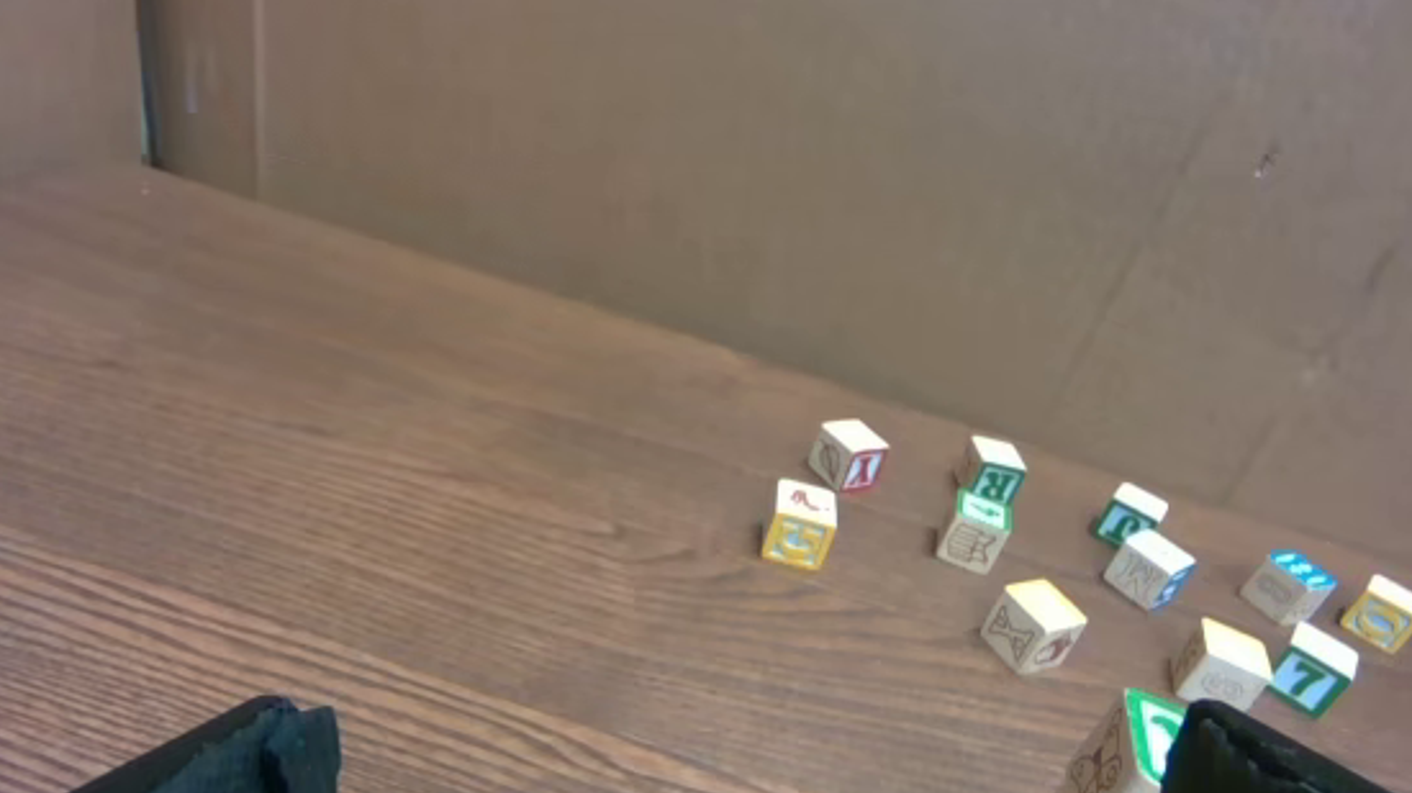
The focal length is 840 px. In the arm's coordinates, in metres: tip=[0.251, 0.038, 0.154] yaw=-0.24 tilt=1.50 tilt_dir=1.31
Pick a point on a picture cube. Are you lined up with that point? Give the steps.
Picture cube: at (804, 504)
Going straight down, the gripper lands: below the picture
Offset right in the picture: about 0.079 m
Offset up in the picture: about 0.274 m
Picture right, in the arm's axes = (cos(yaw), sin(yaw)) = (cos(-0.24), sin(-0.24)) = (0.971, -0.238)
Picture up, in the arm's axes = (-sin(yaw), cos(yaw)) = (0.238, 0.971)
Move = offset right * picture right + offset up * picture up = 0.079 * (0.971, -0.238) + 0.274 * (0.238, 0.971) = (0.142, 0.247) m
New position = tip + move = (0.251, 0.038) + (0.142, 0.247) = (0.393, 0.285) m
Length of the move = sqrt(0.142^2 + 0.247^2) = 0.285 m
Lined up (within 0.02 m)? 0.285 >= 0.02, so no
